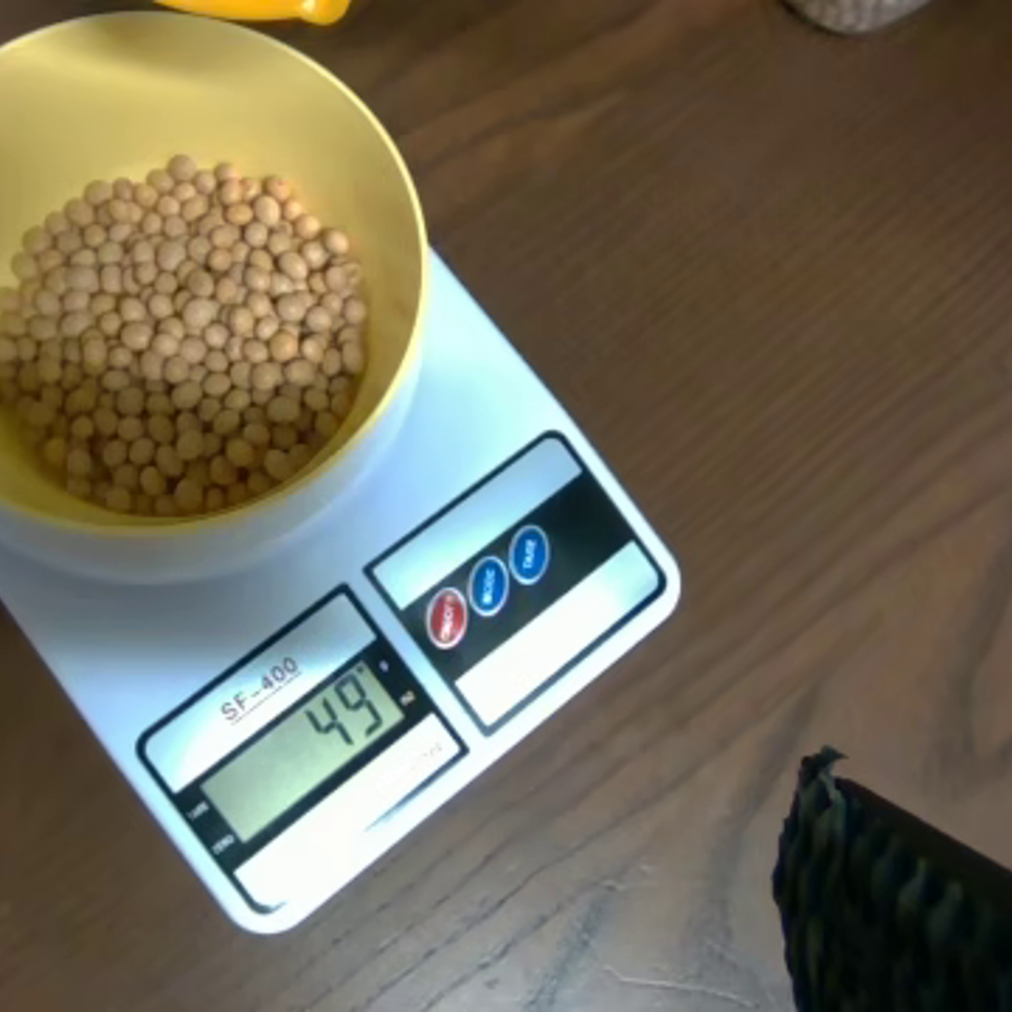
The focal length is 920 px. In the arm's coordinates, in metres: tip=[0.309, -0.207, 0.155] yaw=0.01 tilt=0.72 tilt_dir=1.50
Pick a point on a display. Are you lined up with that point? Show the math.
Display: at (324, 737)
Going straight down, the gripper lands at: (334, 783)
Gap right in the image ≈ -0.003 m
Gap up in the image ≈ 0.012 m
Image right, in the arm's axes = (cos(yaw), sin(yaw)) = (cos(0.01), sin(0.01)) = (1.000, 0.010)
Image up, in the arm's axes = (-sin(yaw), cos(yaw)) = (-0.010, 1.000)
Move = gap right × image right + gap up × image up = -0.003 × (1.000, 0.010) + 0.012 × (-0.010, 1.000) = (-0.003, 0.012) m
Target = tip + move = (0.309, -0.207) + (-0.003, 0.012) = (0.306, -0.195) m
Length of the move = √((-0.003)² + 0.012²) = 0.012 m
Lined up (within 0.02 m)? 0.012 < 0.02, so yes
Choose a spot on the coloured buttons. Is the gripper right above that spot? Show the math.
Coloured buttons: at (490, 588)
Going straight down, the gripper lands at: (334, 783)
Gap right in the image ≈ 0.041 m
Gap up in the image ≈ 0.052 m
Image right, in the arm's axes = (cos(yaw), sin(yaw)) = (cos(0.01), sin(0.01)) = (1.000, 0.010)
Image up, in the arm's axes = (-sin(yaw), cos(yaw)) = (-0.010, 1.000)
Move = gap right × image right + gap up × image up = 0.041 × (1.000, 0.010) + 0.052 × (-0.010, 1.000) = (0.040, 0.052) m
Target = tip + move = (0.309, -0.207) + (0.040, 0.052) = (0.349, -0.155) m
Length of the move = √(0.040² + 0.052²) = 0.066 m
Lined up (within 0.02 m)? 0.066 ≥ 0.02, so no
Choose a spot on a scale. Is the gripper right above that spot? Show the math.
Scale: at (574, 662)
Going straight down, the gripper lands at: (334, 783)
Gap right in the image ≈ 0.064 m
Gap up in the image ≈ 0.032 m
Image right, in the arm's axes = (cos(yaw), sin(yaw)) = (cos(0.01), sin(0.01)) = (1.000, 0.010)
Image up, in the arm's axes = (-sin(yaw), cos(yaw)) = (-0.010, 1.000)
Move = gap right × image right + gap up × image up = 0.064 × (1.000, 0.010) + 0.032 × (-0.010, 1.000) = (0.064, 0.033) m
Target = tip + move = (0.309, -0.207) + (0.064, 0.033) = (0.373, -0.174) m
Length of the move = √(0.064² + 0.033²) = 0.072 m
Lined up (within 0.02 m)? 0.072 ≥ 0.02, so no
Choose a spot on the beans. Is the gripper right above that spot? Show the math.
Beans: at (184, 338)
Going straight down, the gripper lands at: (334, 783)
Gap right in the image ≈ -0.040 m
Gap up in the image ≈ 0.105 m
Image right, in the arm's axes = (cos(yaw), sin(yaw)) = (cos(0.01), sin(0.01)) = (1.000, 0.010)
Image up, in the arm's axes = (-sin(yaw), cos(yaw)) = (-0.010, 1.000)
Move = gap right × image right + gap up × image up = -0.040 × (1.000, 0.010) + 0.105 × (-0.010, 1.000) = (-0.041, 0.105) m
Target = tip + move = (0.309, -0.207) + (-0.041, 0.105) = (0.268, -0.102) m
Length of the move = √((-0.041)² + 0.105²) = 0.113 m
Lined up (within 0.02 m)? 0.113 ≥ 0.02, so no
